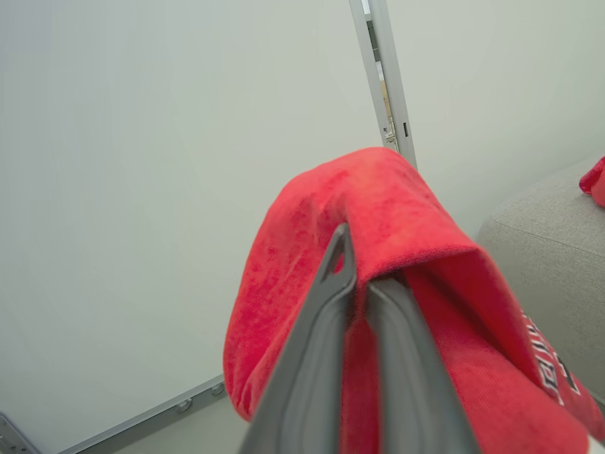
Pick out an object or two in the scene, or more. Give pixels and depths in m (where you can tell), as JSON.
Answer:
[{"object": "jersey", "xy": [404, 207]}, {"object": "wall", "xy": [91, 154], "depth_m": 0.621}]

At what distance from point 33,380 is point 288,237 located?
2.739ft

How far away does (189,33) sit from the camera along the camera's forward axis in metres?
0.606

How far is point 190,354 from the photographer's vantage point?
2.533 feet

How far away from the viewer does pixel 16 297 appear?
2.132ft

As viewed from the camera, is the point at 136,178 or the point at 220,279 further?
the point at 220,279

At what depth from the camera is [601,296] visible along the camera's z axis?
36.0 centimetres

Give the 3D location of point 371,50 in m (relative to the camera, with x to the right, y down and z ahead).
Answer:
(0.153, -0.399, 0.703)

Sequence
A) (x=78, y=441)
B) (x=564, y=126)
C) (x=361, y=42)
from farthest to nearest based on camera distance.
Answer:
(x=564, y=126) → (x=78, y=441) → (x=361, y=42)

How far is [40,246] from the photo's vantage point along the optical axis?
25.14 inches

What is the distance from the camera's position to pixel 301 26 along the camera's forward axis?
65.1 cm

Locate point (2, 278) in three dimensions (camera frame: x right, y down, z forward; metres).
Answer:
(-0.533, 0.092, 0.636)

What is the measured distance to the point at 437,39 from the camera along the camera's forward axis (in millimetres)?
723

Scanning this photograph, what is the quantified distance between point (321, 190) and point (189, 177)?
24.50 inches

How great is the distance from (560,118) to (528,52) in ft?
0.801

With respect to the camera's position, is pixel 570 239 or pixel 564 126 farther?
pixel 564 126

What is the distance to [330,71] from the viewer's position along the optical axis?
690 millimetres

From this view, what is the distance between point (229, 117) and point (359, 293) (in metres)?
0.653
